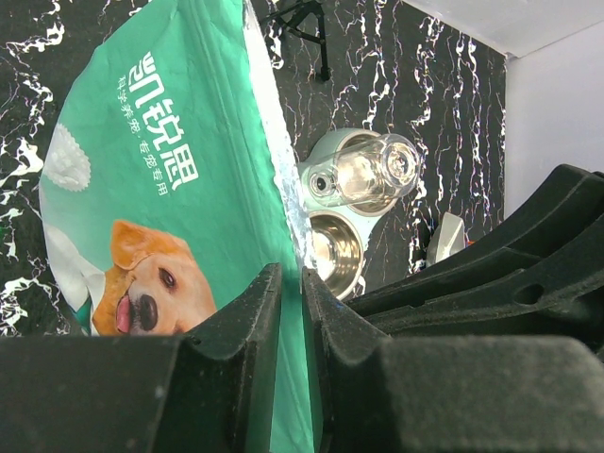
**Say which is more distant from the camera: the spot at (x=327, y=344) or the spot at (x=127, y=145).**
the spot at (x=127, y=145)

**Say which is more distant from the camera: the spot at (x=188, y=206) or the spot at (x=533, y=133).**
the spot at (x=533, y=133)

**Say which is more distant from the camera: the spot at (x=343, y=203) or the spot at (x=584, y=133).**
the spot at (x=584, y=133)

